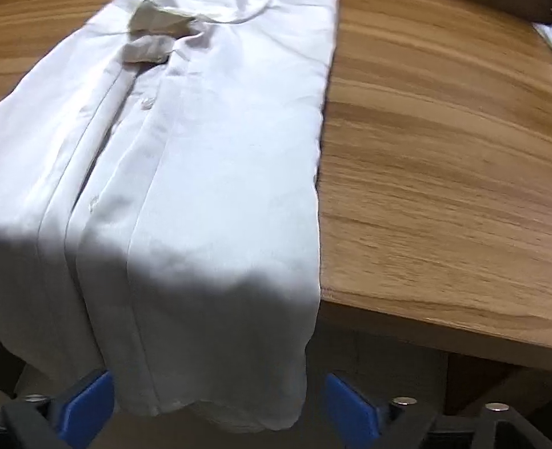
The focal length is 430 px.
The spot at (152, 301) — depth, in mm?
192
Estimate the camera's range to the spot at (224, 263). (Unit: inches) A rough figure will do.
7
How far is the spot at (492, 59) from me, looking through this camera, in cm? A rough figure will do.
33
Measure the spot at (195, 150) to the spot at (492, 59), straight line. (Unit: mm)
289
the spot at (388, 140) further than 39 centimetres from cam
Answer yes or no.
No
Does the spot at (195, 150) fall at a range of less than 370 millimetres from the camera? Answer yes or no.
Yes
